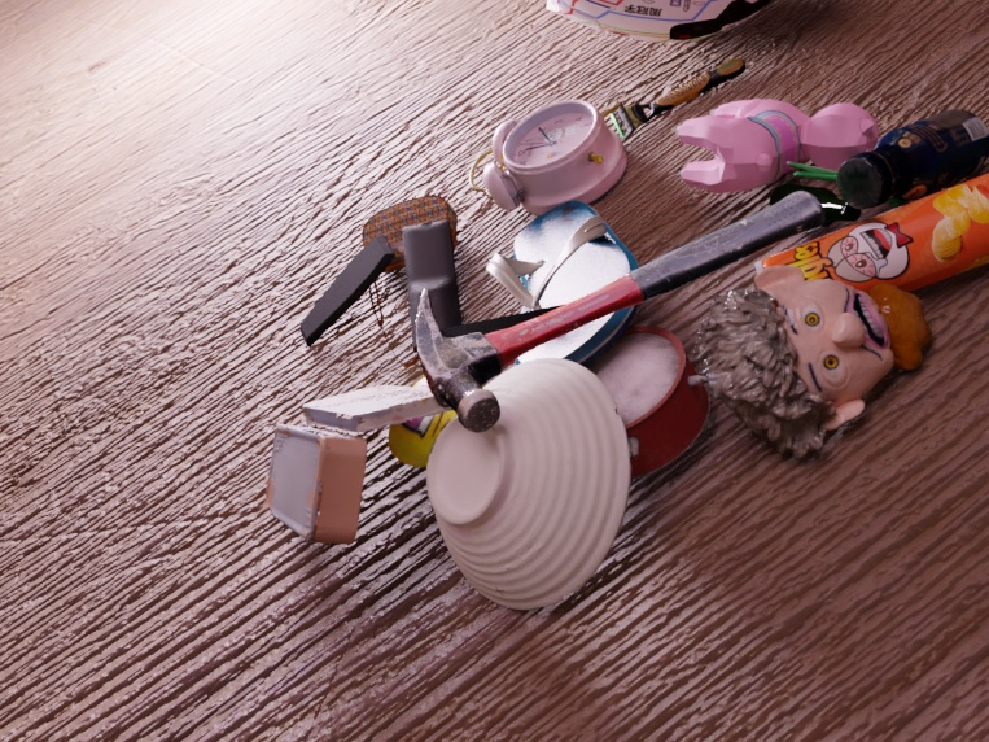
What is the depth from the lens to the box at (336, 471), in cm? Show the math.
Opposite edges: (423, 379), (287, 527)
True size across the view ≈ 15.1 cm
Size in the image = √((423 - 287)² + (527 - 379)²) = 201 px
Focal length ≈ 1190 px
Distance = focal length · true size / size in the image = 1190 · 15.1 / 201 = 89.4 cm
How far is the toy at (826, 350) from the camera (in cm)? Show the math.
Opposite edges: (747, 427), (907, 291)
True size across the view ≈ 14.7 cm
Size in the image = √((907 - 747)² + (427 - 291)²) = 210 px
Distance = focal length · true size / size in the image = 1190 · 14.7 / 210 = 83.3 cm
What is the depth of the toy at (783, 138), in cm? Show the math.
Opposite edges: (680, 174), (877, 125)
True size across the view ≈ 17.4 cm
Size in the image = √((877 - 680)² + (174 - 125)²) = 203 px
Distance = focal length · true size / size in the image = 1190 · 17.4 / 203 = 102.0 cm
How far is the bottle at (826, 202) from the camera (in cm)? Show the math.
Opposite edges: (776, 187), (855, 220)
True size across the view ≈ 6.8 cm
Size in the image = √((855 - 776)² + (220 - 187)²) = 86 px
Distance = focal length · true size / size in the image = 1190 · 6.8 / 86 = 94.1 cm
